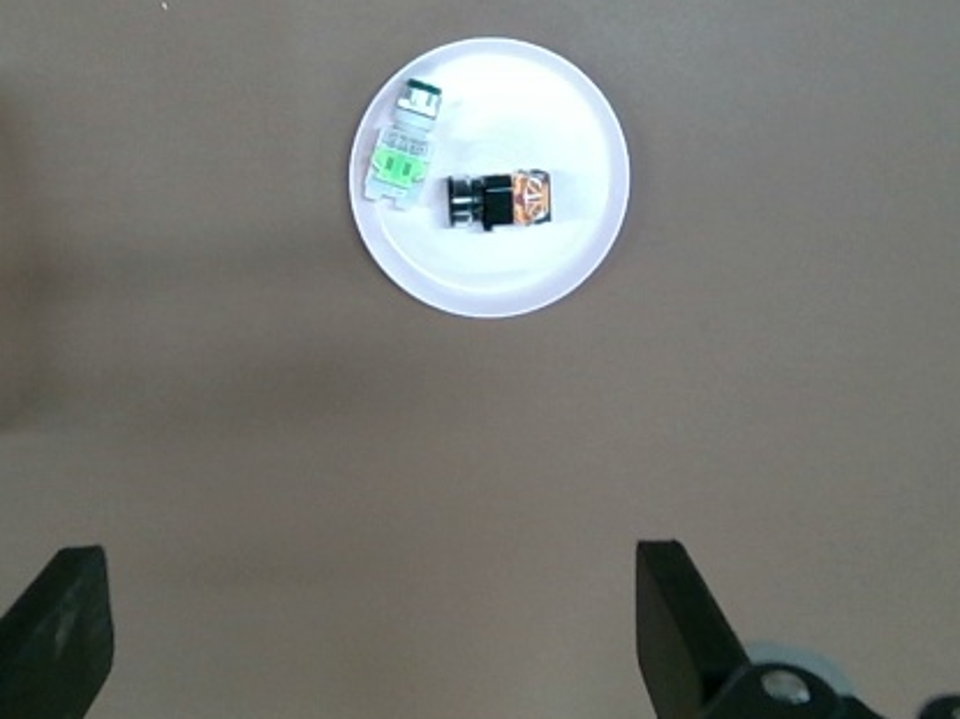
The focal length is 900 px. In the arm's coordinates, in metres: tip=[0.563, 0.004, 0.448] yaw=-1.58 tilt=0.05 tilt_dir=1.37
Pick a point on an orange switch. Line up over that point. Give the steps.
Orange switch: pixel (500, 202)
Going straight down, the gripper lands at: (438, 251)
Error right in the picture ≈ 0.042 m
Error up in the picture ≈ 0.035 m
Picture right, in the arm's axes = (cos(yaw), sin(yaw)) = (cos(-1.58), sin(-1.58)) = (-0.009, -1.000)
Picture up, in the arm's axes = (-sin(yaw), cos(yaw)) = (1.000, -0.009)
Move = error right × picture right + error up × picture up = 0.042 × (-0.009, -1.000) + 0.035 × (1.000, -0.009) = (0.035, -0.042) m
New position = tip + move = (0.563, 0.004) + (0.035, -0.042) = (0.598, -0.038) m
Length of the move = √(0.035² + (-0.042)²) = 0.055 m
Lined up before the move (within 0.02 m)? 0.055 ≥ 0.02, so no
